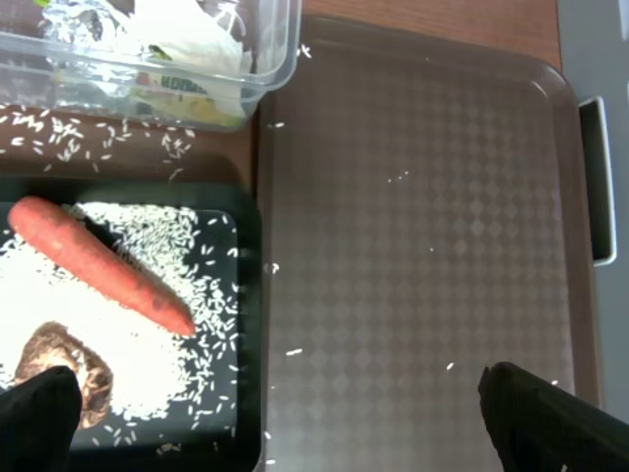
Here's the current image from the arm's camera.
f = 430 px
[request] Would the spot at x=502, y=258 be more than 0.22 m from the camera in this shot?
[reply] yes
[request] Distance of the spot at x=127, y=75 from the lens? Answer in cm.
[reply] Estimated at 22.3 cm.
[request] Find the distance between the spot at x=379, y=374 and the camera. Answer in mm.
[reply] It's 325 mm away.
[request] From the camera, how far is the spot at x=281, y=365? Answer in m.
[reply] I'd estimate 0.303 m.
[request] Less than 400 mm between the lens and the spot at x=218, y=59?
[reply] yes
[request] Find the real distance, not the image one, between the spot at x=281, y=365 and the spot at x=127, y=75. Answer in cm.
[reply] It comes to 21.1 cm.
